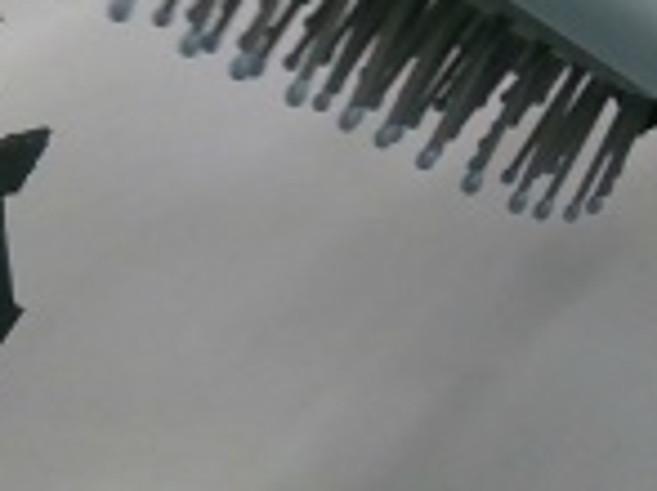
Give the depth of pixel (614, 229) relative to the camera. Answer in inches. 9.8 inches
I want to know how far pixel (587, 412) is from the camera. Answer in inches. 8.3 inches
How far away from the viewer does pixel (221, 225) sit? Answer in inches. 8.7 inches
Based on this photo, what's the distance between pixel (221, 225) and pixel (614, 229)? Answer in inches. 4.0 inches
